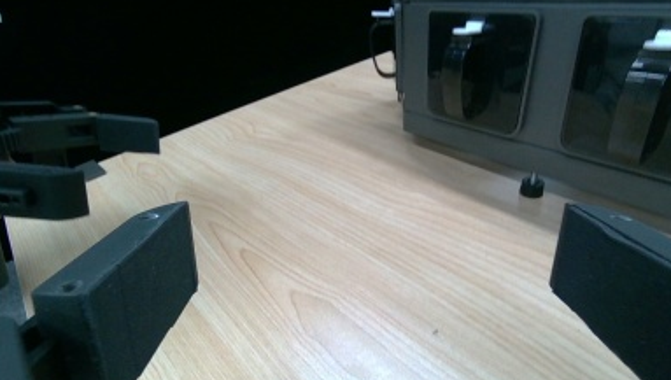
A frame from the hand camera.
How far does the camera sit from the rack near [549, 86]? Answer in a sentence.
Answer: The rack near [549, 86] is at a depth of 0.217 m.
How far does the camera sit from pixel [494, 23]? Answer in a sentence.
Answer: Pixel [494, 23] is at a depth of 0.224 m.
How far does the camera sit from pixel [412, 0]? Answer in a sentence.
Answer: Pixel [412, 0] is at a depth of 0.268 m.
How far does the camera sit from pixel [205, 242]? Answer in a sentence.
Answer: Pixel [205, 242] is at a depth of 0.273 m.
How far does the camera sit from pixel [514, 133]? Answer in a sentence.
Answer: Pixel [514, 133] is at a depth of 0.244 m.
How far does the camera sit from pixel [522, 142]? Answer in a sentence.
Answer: Pixel [522, 142] is at a depth of 0.245 m.
